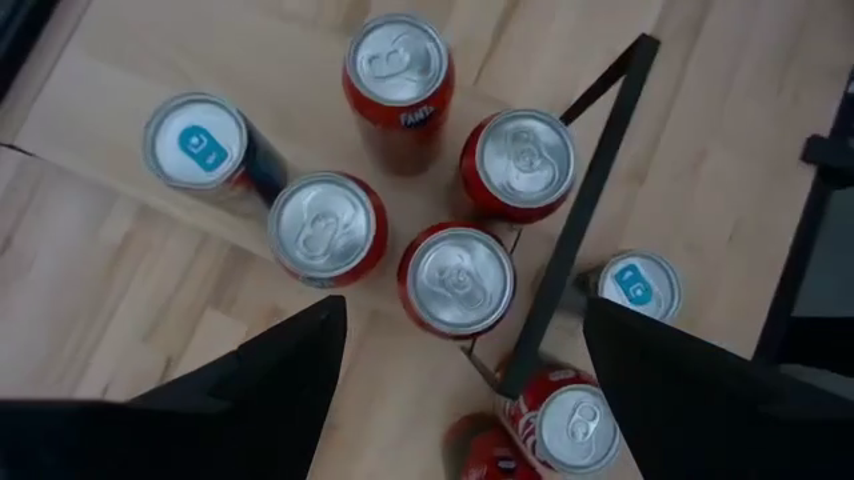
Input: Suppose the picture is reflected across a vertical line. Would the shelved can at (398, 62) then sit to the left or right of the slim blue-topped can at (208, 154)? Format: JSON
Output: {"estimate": "left"}
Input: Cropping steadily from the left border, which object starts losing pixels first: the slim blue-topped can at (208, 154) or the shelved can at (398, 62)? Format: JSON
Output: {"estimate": "the slim blue-topped can"}
